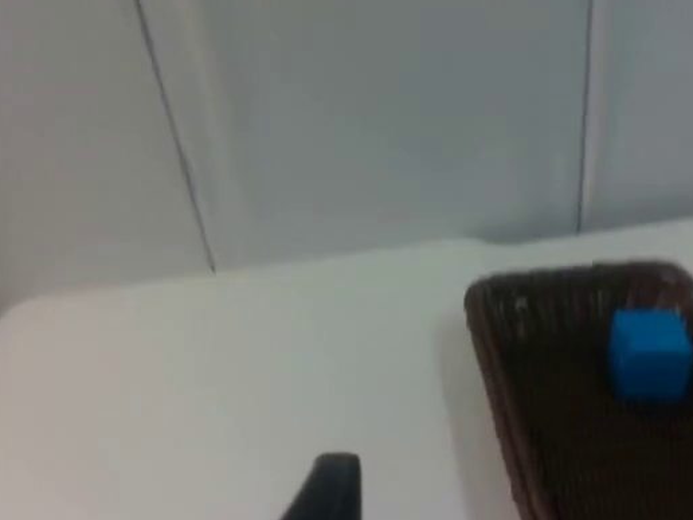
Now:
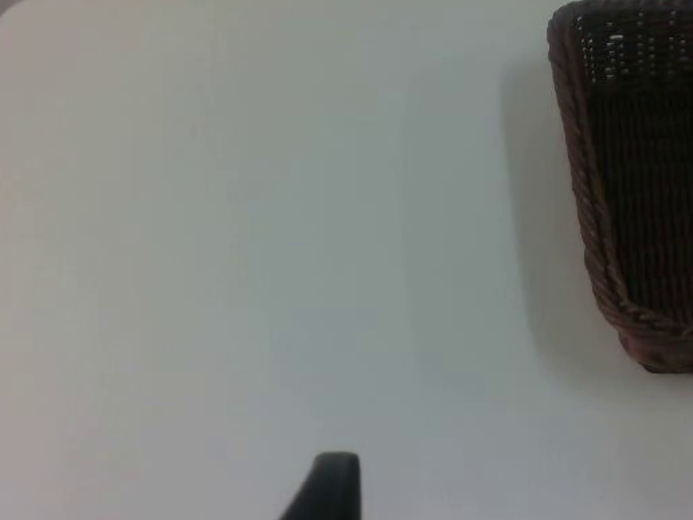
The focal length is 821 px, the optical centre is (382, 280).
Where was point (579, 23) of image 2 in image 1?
[488, 295]
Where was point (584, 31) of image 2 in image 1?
[494, 299]
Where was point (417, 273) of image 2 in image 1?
[375, 518]
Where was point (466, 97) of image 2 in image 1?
[406, 356]
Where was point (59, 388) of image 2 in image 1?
out of view
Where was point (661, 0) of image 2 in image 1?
[551, 273]
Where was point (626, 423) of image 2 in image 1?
out of view
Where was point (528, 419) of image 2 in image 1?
out of view
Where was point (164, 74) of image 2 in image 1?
[146, 358]
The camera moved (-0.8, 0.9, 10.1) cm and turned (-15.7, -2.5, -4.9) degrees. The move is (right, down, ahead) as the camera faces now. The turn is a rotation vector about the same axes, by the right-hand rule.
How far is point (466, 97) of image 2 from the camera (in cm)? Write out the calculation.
Match in image 1: (406, 356)
Lens distortion: small
Without the rotation = (406, 356) rotated by (15.7, 2.5, 4.9) degrees = (446, 133)
Parallax in y = 133 − 97 = 36 px
Pixels from centre = 133 − 280 = -147 px
Depth = (focal length × move down − pixels from centre × move ahead) / parallax = (821 × 0.9 − (-147) × 10.1) / 36 = (738.9 − (-1484.7)) / 36 = 2223.6 / 36 = 61.8 cm
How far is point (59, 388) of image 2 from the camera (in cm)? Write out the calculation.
Match in image 1: out of view, so can't triangulate
Depth by eye ≈ 47.1 cm
